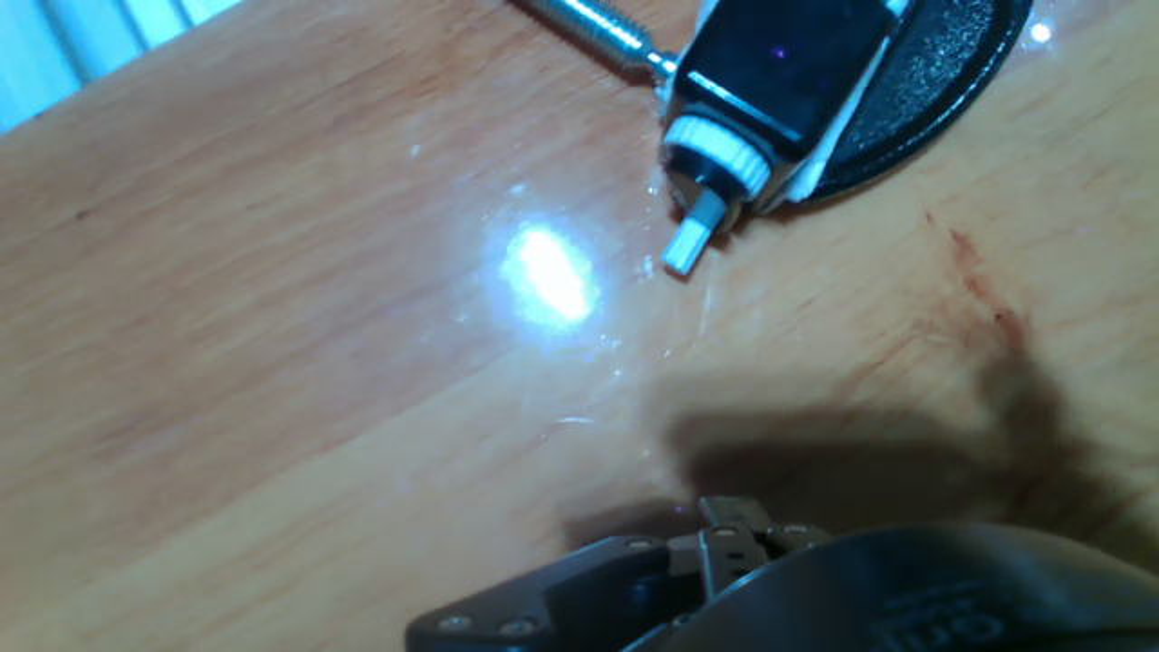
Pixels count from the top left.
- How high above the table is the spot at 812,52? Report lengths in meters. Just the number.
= 0.084
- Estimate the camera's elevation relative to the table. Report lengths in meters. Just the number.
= 0.303
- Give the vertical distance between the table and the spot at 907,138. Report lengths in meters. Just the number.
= 0.019
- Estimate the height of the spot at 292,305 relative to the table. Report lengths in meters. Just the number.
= 0.000
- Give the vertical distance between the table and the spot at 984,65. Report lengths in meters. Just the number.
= 0.017
